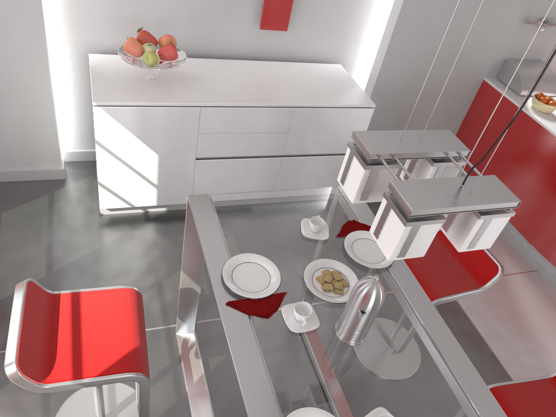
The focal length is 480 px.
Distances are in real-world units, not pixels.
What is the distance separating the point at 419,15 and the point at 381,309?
8.32 ft

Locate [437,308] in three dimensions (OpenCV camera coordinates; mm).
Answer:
(1048, 659, 3167)

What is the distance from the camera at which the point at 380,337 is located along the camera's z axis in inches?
65.0

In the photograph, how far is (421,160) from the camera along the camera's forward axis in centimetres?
128

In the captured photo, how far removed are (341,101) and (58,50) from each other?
1.85 m

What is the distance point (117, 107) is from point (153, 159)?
1.37 feet

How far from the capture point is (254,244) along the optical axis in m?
1.88

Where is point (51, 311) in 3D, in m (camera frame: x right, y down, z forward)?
(-0.84, 0.38, 1.78)

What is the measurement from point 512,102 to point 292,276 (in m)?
2.92

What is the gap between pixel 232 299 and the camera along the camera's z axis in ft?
5.42

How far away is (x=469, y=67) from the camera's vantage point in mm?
3936

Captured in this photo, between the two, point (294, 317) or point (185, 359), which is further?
point (185, 359)

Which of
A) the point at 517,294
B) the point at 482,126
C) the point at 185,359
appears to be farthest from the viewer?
the point at 482,126

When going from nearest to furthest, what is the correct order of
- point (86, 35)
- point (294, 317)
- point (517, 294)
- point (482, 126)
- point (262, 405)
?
point (262, 405)
point (294, 317)
point (86, 35)
point (517, 294)
point (482, 126)

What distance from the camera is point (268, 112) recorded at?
3.04 m

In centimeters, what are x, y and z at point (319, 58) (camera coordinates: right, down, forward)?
(32, -115, 369)

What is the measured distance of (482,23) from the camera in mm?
3682

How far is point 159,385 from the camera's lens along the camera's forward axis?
2417 mm

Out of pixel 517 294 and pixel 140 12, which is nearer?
pixel 140 12

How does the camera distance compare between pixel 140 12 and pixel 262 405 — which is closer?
pixel 262 405

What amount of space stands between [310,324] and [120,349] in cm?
69

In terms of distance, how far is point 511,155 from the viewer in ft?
12.6

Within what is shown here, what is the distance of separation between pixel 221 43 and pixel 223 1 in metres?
0.28
